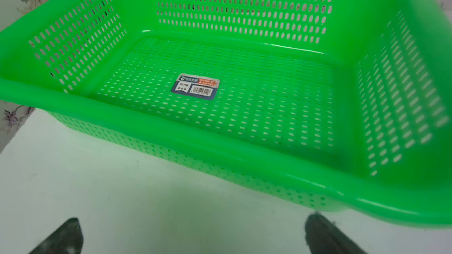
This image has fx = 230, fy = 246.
Input: how far ahead of the gripper tips is the sticker located at <197, 86> along its axis
[A] 198 mm
[B] 354 mm
Output: [A] 198 mm
Input: Tell me the gap between the fingertips and the green basket located at <355, 113>.
[A] 299 mm
[B] 434 mm
[C] 630 mm
[D] 206 mm
Output: [D] 206 mm
Input: What side-to-side motion aligns the claw with the sticker located at <197, 86>, in mm?
Output: right by 1 mm
